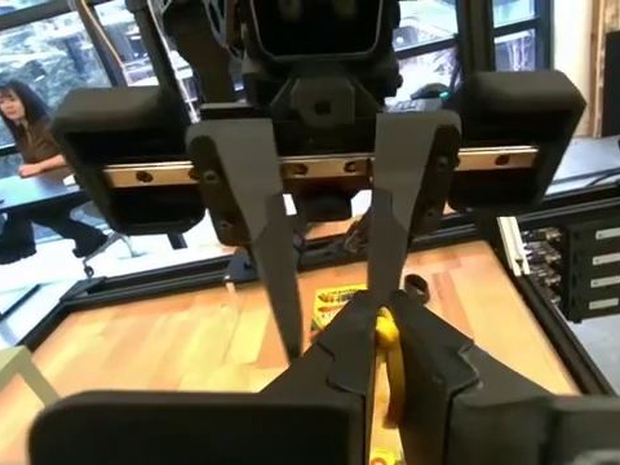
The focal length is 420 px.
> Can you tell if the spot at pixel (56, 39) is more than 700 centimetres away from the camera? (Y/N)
N.
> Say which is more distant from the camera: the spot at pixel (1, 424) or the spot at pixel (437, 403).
The spot at pixel (1, 424) sits farther back.
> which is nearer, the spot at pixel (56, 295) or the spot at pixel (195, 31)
The closer one is the spot at pixel (195, 31).
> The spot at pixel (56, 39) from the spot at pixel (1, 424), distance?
Straight line: 338.4 centimetres.
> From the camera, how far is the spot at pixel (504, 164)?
I'd say 16.6 centimetres.
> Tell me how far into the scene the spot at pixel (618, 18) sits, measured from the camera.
That's 259.7 centimetres.
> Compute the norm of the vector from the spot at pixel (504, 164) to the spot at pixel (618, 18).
I get 340.2 centimetres.
